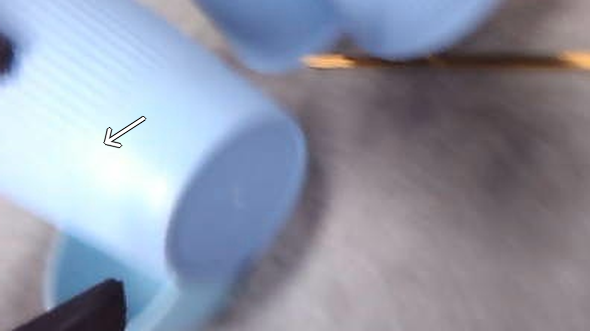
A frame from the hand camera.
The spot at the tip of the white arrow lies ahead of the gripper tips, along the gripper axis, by 7 cm.
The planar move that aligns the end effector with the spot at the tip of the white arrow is 8 cm to the left and 0 cm up.
